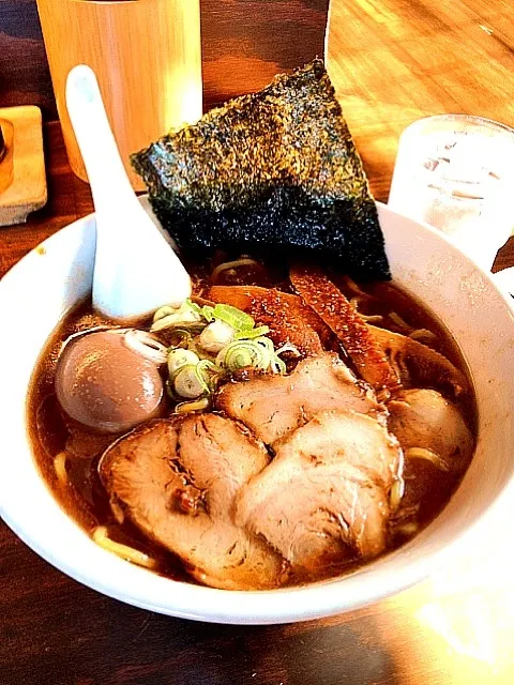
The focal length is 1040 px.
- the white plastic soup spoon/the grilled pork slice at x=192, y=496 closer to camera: grilled pork slice
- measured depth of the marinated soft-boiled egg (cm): 44.5
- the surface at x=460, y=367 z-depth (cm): 47.6
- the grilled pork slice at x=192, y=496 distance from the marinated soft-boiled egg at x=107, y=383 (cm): 6.8
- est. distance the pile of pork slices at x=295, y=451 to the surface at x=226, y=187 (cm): 15.2
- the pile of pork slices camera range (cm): 41.6
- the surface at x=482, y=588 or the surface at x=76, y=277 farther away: surface at x=76, y=277
